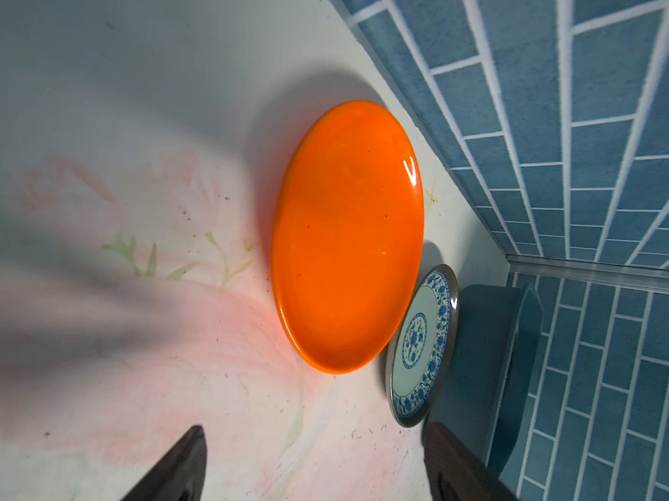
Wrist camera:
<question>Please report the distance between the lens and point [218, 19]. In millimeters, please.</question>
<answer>roughly 113 millimeters</answer>
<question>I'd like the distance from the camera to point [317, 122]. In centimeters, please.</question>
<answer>roughly 13.3 centimeters</answer>
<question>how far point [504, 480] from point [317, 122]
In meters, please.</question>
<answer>roughly 0.789 meters</answer>
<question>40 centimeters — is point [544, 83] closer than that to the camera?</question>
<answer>yes</answer>
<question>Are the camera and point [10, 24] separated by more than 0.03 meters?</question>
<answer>yes</answer>
